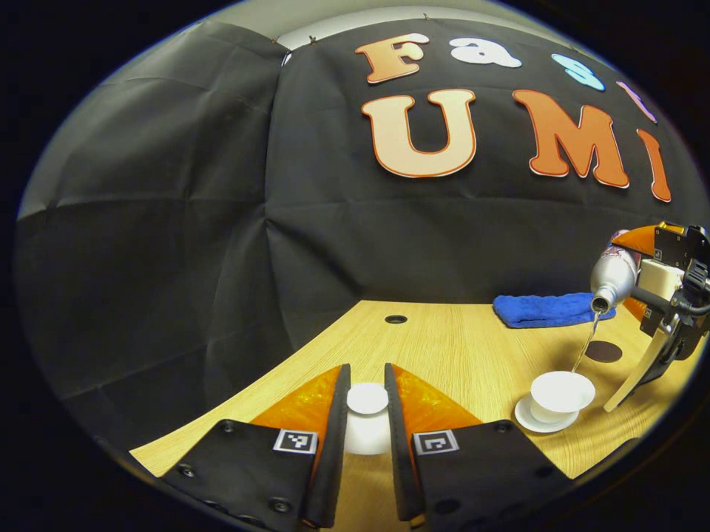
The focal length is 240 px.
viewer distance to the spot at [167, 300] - 34.7 centimetres
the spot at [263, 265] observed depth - 66.0 centimetres
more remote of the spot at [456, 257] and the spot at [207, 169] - the spot at [456, 257]
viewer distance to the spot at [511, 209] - 50.1 centimetres
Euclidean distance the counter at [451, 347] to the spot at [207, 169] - 67.9 centimetres
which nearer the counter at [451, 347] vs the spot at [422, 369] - the spot at [422, 369]
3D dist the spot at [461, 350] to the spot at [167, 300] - 57.4 centimetres
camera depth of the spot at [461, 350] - 38.7 centimetres
